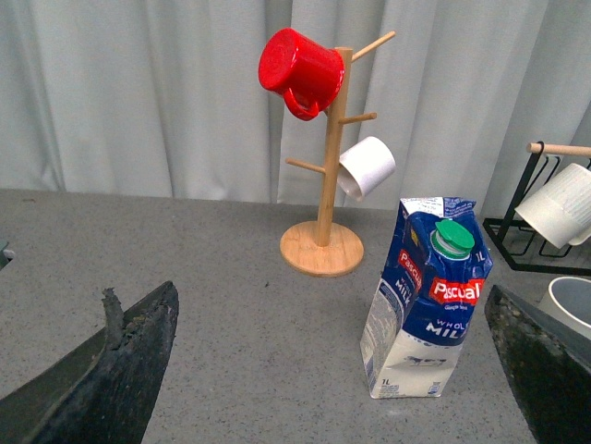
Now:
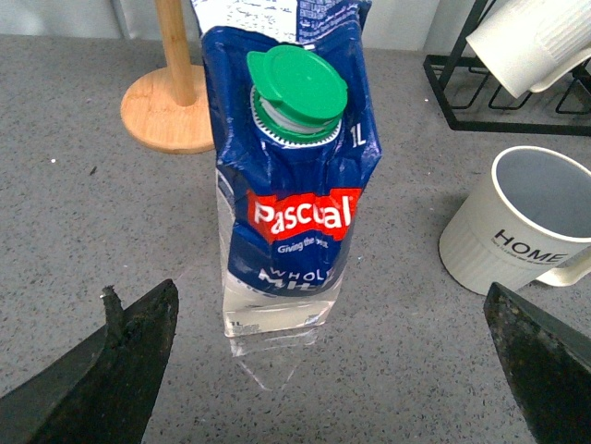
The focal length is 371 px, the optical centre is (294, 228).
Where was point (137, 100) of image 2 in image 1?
[290, 241]
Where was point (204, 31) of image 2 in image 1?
[410, 213]
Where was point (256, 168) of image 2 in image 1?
[440, 267]
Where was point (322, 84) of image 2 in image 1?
[464, 235]
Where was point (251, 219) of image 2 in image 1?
[432, 292]
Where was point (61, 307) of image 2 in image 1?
[259, 368]
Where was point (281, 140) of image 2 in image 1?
[447, 256]
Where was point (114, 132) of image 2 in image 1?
[276, 261]
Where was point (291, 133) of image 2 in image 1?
[452, 253]
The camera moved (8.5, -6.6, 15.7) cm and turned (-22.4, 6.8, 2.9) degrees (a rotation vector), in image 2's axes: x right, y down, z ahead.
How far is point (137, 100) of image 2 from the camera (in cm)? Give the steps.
Match in image 1: (290, 241)
Lens distortion: small
Corrected for the turn = (290, 241) rotated by (22.4, -6.8, -2.9) degrees = (240, 91)
Shift in x = 240 − 137 = 103 px
Pixels from centre = 240 − 294 = -54 px
Depth = (focal length × move right − pixels from centre × move ahead) / shift = (371 × 8.5 − (-54) × 15.7) / 103 = (3153.5 − (-847.8)) / 103 = 4001.3 / 103 = 38.8 cm
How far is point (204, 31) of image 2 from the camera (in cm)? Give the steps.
Match in image 1: (410, 213)
Lens distortion: small
Corrected for the turn = (410, 213) rotated by (22.4, -6.8, -2.9) degrees = (367, 55)
Shift in x = 367 − 204 = 163 px
Pixels from centre = 367 − 294 = 73 px
Depth = (focal length × move right − pixels from centre × move ahead) / shift = (371 × 8.5 − 73 × 15.7) / 163 = (3153.5 − 1146.1) / 163 = 2007.4 / 163 = 12.3 cm
